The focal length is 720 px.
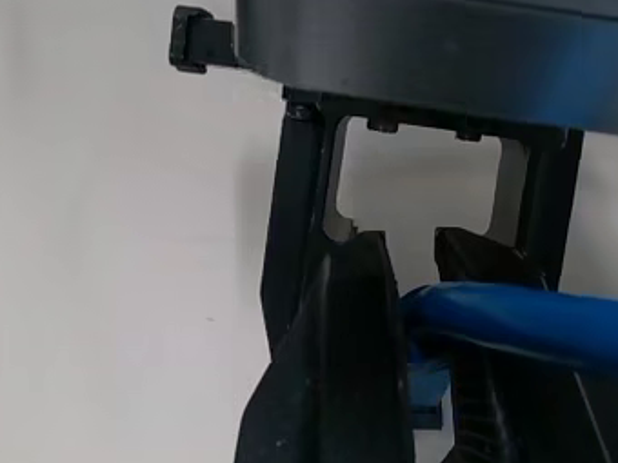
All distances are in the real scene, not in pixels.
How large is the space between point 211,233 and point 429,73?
0.121m

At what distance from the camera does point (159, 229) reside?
18.1cm

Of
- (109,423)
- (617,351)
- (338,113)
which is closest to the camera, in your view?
(617,351)

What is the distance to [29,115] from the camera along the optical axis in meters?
0.195

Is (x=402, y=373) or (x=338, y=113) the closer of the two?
(x=402, y=373)

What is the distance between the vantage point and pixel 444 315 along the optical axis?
0.073 metres

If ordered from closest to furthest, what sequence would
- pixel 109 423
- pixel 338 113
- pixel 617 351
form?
pixel 617 351, pixel 338 113, pixel 109 423

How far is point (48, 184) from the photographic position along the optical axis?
0.609 feet

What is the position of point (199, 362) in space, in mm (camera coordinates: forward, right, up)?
(163, -24, -29)

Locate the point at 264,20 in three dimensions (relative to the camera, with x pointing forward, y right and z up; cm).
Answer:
(7.0, -0.4, 2.1)

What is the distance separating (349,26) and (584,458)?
0.143 ft

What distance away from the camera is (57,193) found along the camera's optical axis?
7.27 inches

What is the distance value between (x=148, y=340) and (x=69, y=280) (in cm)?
2.5

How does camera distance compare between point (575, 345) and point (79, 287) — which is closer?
point (575, 345)

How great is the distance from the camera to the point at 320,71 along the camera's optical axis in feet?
0.228

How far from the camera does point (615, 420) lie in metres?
0.064

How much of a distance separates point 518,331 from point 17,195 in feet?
0.502

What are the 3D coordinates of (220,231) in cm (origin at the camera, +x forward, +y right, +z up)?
(18.1, -2.2, 0.0)

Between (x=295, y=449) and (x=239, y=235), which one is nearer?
(x=295, y=449)

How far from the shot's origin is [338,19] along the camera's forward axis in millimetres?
66

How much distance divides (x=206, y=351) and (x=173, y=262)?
25 mm

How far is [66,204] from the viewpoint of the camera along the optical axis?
0.184 m

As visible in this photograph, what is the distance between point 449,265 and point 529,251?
1.53 inches
